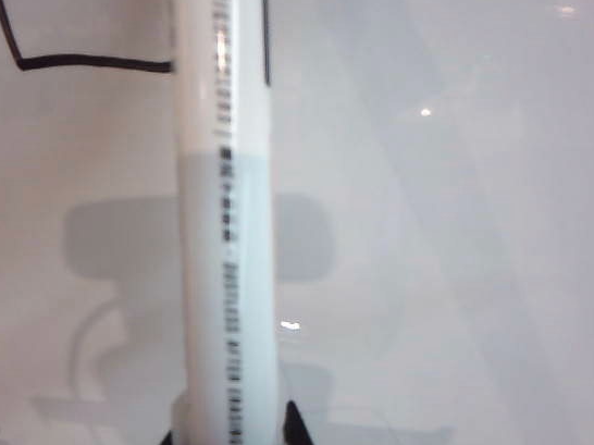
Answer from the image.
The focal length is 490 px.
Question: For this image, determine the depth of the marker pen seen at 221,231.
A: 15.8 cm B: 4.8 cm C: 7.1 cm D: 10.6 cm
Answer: C: 7.1 cm

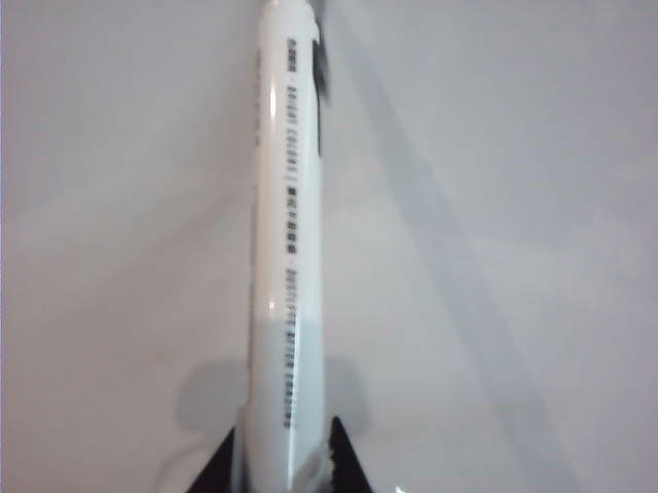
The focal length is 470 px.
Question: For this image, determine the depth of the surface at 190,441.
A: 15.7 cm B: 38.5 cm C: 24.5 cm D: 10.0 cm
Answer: C: 24.5 cm

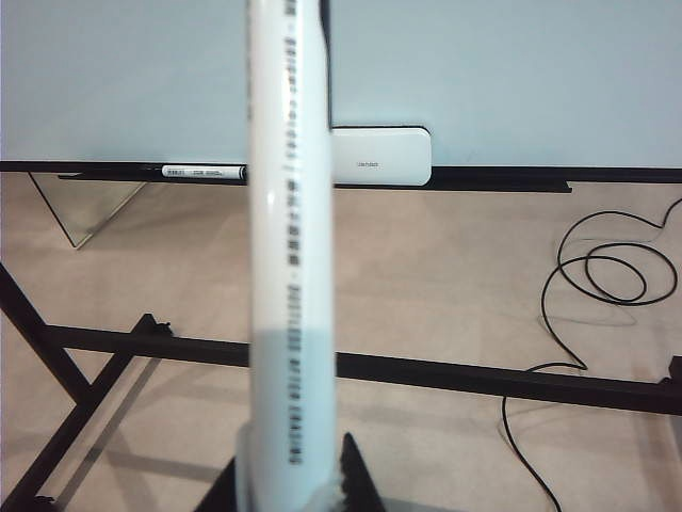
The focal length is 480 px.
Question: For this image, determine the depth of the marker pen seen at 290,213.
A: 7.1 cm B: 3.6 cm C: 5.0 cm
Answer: A: 7.1 cm

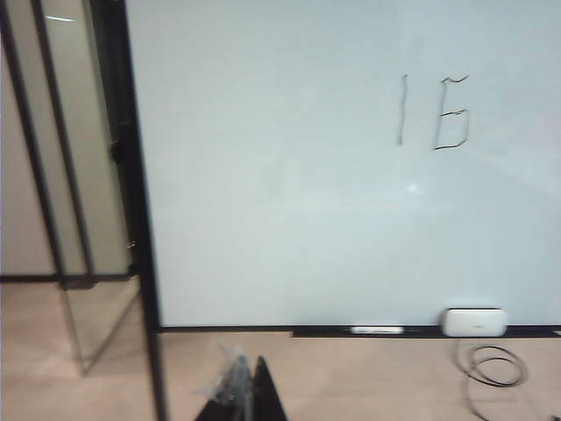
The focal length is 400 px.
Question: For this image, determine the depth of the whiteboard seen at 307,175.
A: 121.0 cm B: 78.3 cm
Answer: B: 78.3 cm

